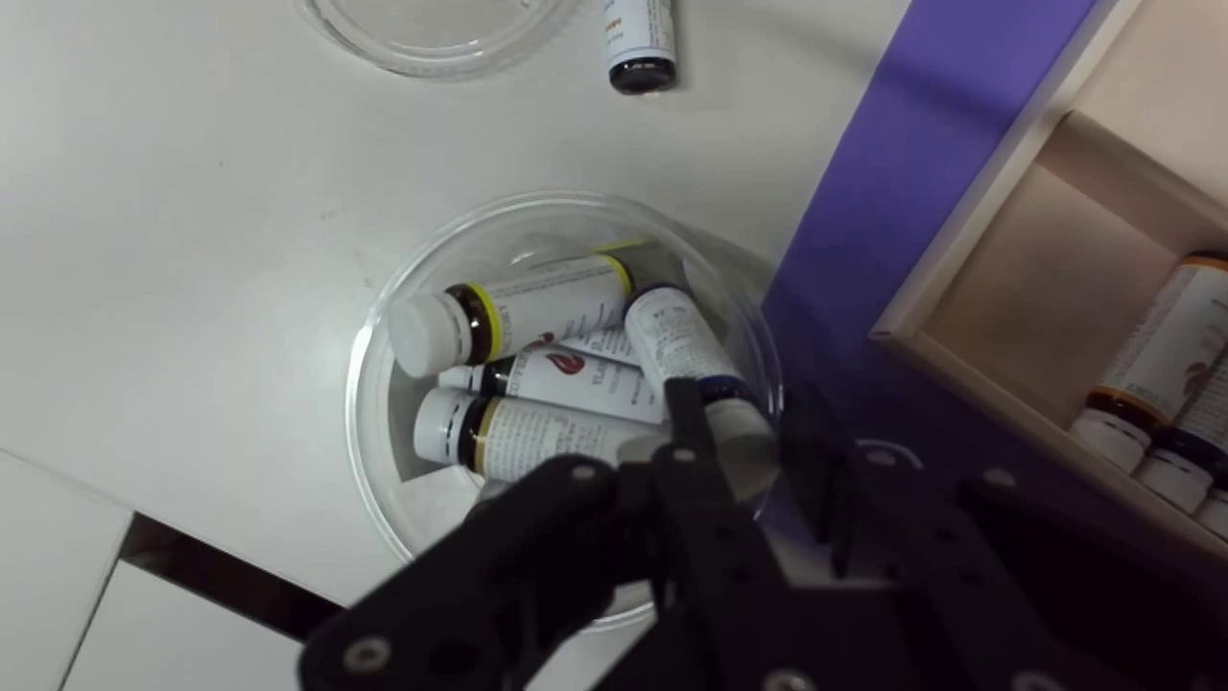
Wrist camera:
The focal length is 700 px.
Estimate depth: the white cap @ (428,327). Answer in cm. Answer in a sentence.
It's roughly 18.1 cm from the lens.
How much is the width of the white cap @ (428,327), in cm? Tell me briefly.
Around 2.1 cm across.
